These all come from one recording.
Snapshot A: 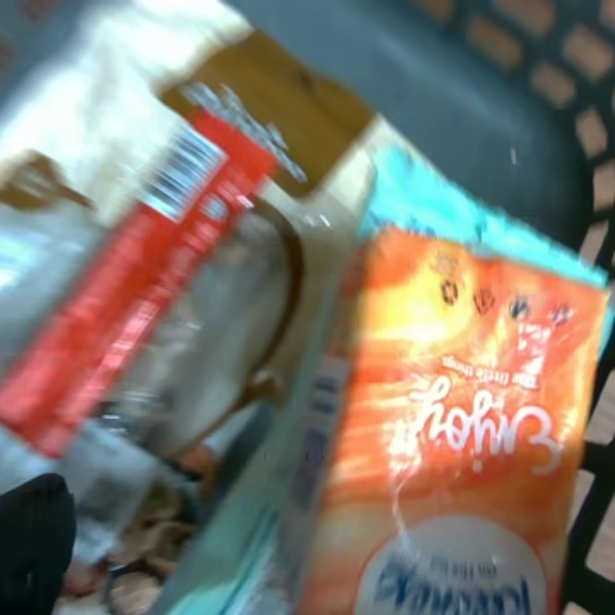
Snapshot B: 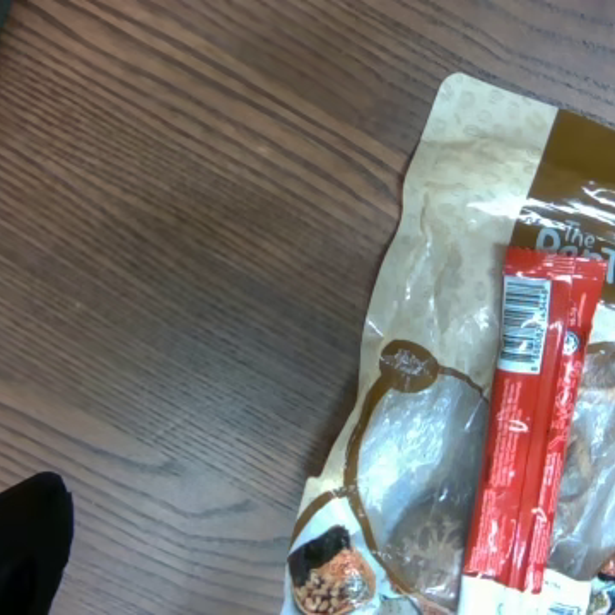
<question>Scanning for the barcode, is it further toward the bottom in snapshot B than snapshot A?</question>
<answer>yes</answer>
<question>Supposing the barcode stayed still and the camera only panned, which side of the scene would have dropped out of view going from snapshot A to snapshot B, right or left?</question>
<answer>right</answer>
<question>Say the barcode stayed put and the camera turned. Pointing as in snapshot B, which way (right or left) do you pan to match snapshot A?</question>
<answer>right</answer>
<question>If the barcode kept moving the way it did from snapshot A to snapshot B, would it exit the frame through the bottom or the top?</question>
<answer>the bottom</answer>
